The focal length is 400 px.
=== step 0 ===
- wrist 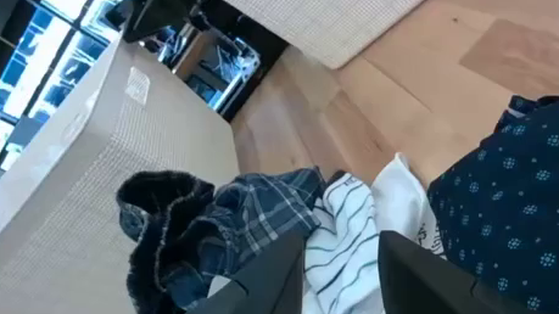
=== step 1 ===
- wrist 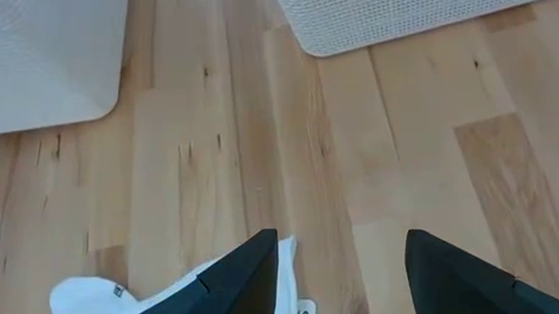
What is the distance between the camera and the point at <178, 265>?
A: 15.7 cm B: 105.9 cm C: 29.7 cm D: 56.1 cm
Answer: C
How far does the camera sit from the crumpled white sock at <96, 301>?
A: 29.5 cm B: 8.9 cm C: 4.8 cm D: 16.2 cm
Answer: A
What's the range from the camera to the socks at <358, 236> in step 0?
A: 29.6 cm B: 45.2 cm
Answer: A
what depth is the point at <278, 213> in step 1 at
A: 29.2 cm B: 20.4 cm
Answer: A
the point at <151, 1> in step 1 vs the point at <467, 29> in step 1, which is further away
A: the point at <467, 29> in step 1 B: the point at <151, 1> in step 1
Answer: B
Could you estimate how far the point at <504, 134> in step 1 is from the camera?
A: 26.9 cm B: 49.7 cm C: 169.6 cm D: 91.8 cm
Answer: A
